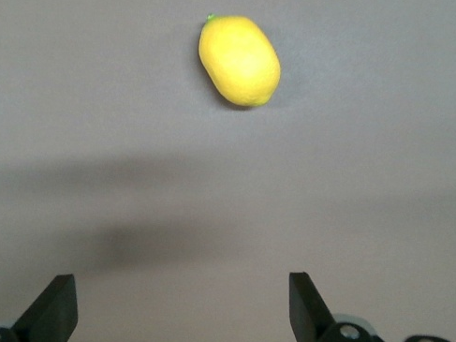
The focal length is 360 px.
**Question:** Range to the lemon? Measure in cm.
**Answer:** 29.6

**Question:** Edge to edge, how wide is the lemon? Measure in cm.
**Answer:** 5.8

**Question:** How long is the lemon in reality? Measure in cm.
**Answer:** 8.7

